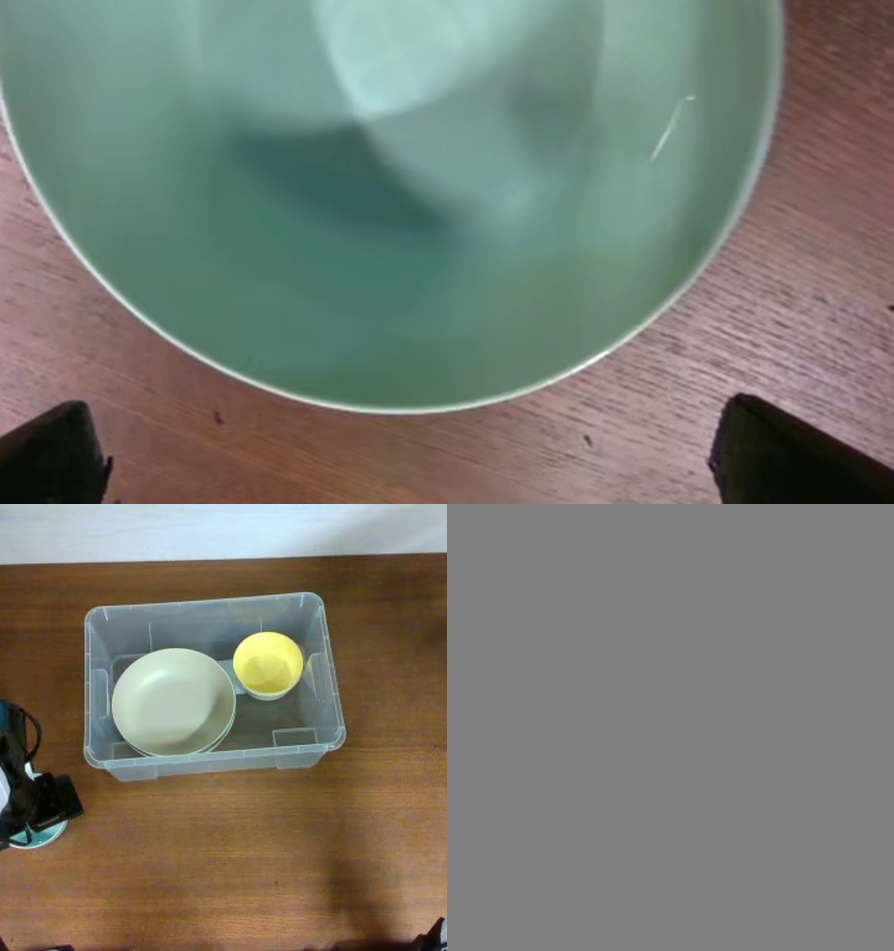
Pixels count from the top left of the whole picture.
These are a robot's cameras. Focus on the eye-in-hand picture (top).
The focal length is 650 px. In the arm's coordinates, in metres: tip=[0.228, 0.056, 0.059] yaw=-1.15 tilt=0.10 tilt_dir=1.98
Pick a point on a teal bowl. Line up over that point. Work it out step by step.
Teal bowl: at (375, 105)
Spot straight below the gripper: (440, 219)
Offset right in the image ≈ -0.015 m
Offset up in the image ≈ 0.028 m
Image right, in the arm's axes = (cos(yaw), sin(yaw)) = (cos(-1.15), sin(-1.15)) = (0.408, -0.913)
Image up, in the arm's axes = (-sin(yaw), cos(yaw)) = (0.913, 0.408)
Move = offset right × image right + offset up × image up = -0.015 × (0.408, -0.913) + 0.028 × (0.913, 0.408) = (0.019, 0.025) m
New position = tip + move = (0.228, 0.056) + (0.019, 0.025) = (0.247, 0.081) m
Distance to move = √(0.019² + 0.025²) = 0.031 m
Lined up before the move (within 0.02 m)? 0.031 ≥ 0.02, so no
